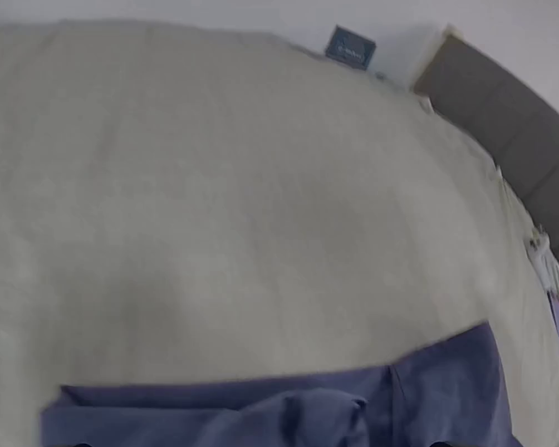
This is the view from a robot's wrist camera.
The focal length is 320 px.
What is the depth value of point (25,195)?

roughly 22.7cm

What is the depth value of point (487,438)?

roughly 17.8cm

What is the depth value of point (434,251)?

roughly 40.7cm

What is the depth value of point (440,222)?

roughly 46.5cm

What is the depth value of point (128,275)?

roughly 22.0cm

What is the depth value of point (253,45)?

roughly 76.8cm

